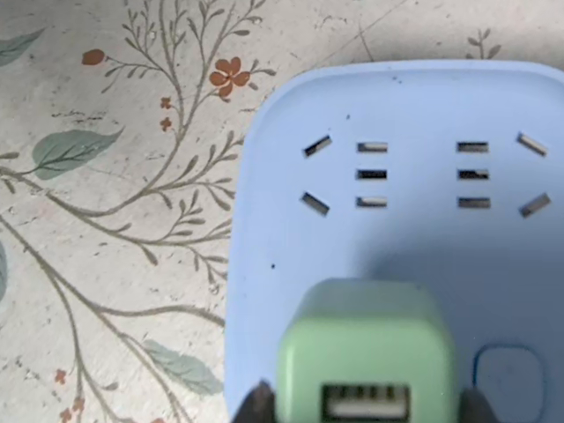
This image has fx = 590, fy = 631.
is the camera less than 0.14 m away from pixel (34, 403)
no
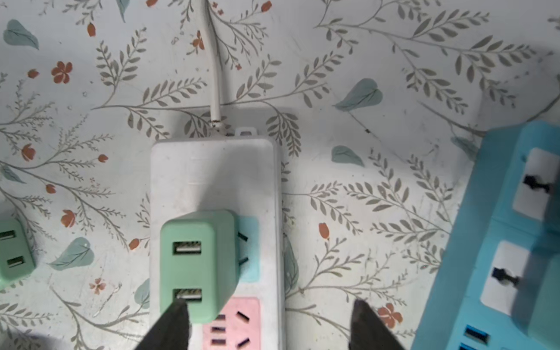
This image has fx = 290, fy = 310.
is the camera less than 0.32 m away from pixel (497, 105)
yes
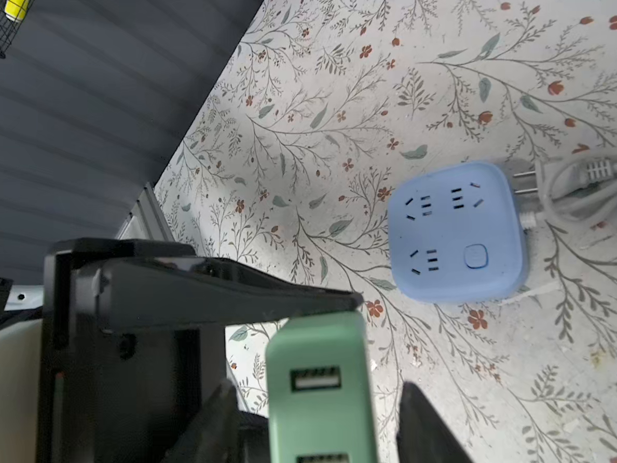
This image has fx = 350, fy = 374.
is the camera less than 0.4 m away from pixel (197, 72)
no
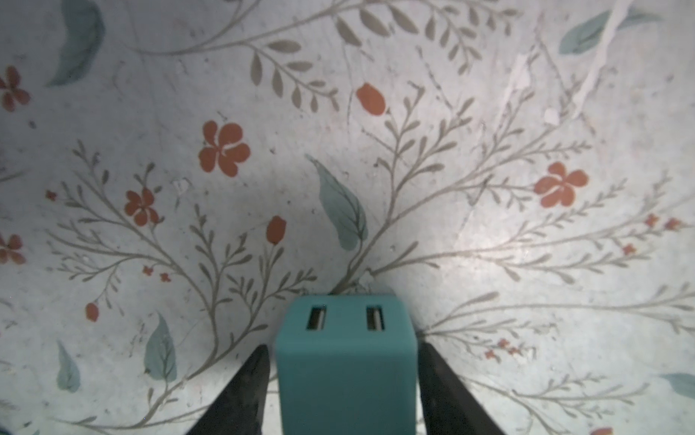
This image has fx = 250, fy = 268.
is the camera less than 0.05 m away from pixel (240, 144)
no
